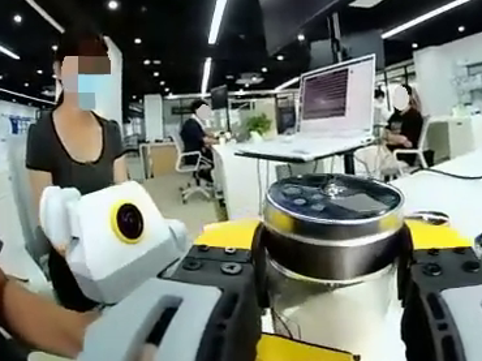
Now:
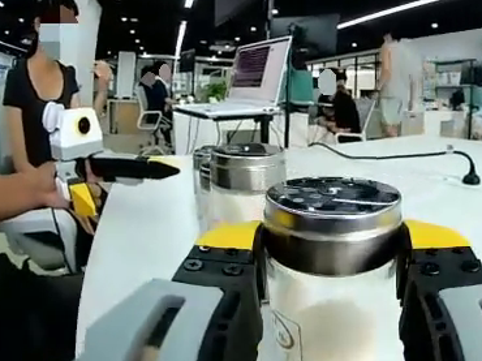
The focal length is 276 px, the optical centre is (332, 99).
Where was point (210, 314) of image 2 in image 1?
on the gripper
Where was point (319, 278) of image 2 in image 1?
moved
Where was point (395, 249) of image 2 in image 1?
on the gripper
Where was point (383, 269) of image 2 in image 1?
moved
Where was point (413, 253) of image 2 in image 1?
on the gripper
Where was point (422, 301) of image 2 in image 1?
on the gripper
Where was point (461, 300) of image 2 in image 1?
on the gripper
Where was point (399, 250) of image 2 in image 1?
on the gripper
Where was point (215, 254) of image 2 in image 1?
on the gripper
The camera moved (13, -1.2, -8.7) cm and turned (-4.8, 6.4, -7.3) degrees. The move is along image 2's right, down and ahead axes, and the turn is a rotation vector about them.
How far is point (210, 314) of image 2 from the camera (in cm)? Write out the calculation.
Match in image 1: it moves with the camera, so can't triangulate
Depth by eye ≈ 4.5 cm
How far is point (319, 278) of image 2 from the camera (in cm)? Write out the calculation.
Match in image 1: it moved, so can't triangulate
Depth by eye ≈ 8.4 cm
